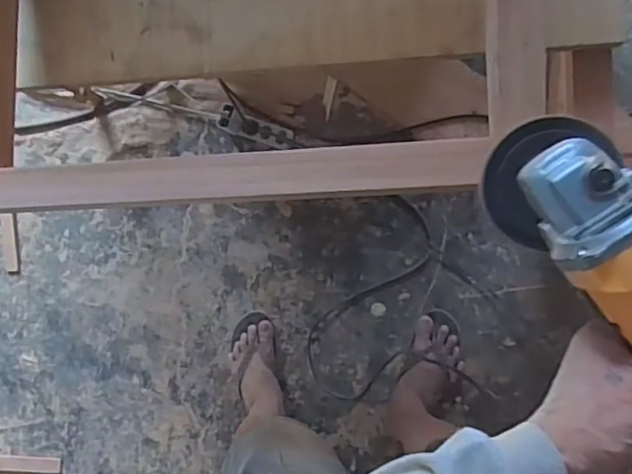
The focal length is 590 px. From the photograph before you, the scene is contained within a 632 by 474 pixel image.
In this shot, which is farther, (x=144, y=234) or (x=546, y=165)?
(x=144, y=234)

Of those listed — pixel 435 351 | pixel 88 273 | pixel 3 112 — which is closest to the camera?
pixel 3 112

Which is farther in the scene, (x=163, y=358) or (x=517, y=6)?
(x=163, y=358)

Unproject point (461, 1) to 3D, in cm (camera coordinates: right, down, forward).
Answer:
(12.6, -20.4, 51.7)

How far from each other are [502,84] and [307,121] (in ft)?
2.70

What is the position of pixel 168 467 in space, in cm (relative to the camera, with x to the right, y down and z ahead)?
(-32.6, 50.8, 128.6)

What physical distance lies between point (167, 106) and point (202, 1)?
0.74 metres

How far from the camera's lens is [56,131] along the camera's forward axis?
130.0 cm

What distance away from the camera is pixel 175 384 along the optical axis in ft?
4.20

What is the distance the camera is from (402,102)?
120.2cm

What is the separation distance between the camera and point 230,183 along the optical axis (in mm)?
475

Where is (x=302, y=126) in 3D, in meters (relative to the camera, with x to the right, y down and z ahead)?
(-0.030, -0.230, 1.229)

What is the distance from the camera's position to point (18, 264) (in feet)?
4.33

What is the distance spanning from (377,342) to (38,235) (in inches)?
31.42

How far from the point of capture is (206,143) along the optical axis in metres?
1.25

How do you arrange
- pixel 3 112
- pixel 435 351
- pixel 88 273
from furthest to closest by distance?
pixel 88 273
pixel 435 351
pixel 3 112

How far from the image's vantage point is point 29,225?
52.08 inches

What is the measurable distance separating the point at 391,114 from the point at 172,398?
2.530 ft

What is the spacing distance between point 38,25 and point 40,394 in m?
1.02

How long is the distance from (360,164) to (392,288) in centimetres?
76.2

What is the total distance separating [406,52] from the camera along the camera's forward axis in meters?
0.53

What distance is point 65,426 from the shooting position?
1311 millimetres
